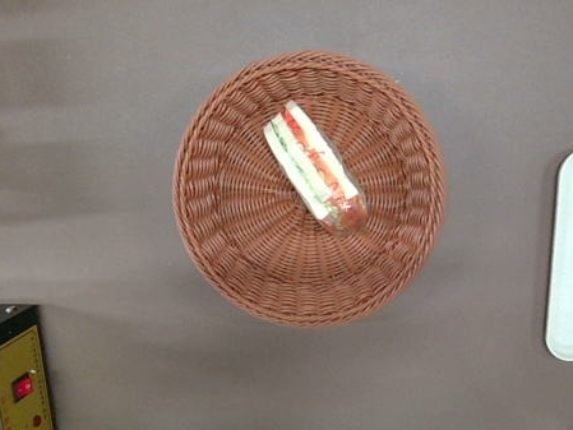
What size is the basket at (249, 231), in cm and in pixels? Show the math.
Physical span ≈ 29.2 cm
Opposite edges: (309, 51), (309, 326)
Apparent span = 326 − 51 = 275 px
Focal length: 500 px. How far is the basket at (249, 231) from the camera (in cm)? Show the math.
Depth = focal length × physical span / apparent span = 500 × 29.2 / 275 = 53.1 cm
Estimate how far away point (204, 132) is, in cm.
52.5
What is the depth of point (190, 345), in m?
0.634
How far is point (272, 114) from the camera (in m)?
0.550
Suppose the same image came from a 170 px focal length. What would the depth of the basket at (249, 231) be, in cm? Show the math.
Depth = focal length × physical span / apparent span = 170 × 29.2 / 275 = 18.1 cm
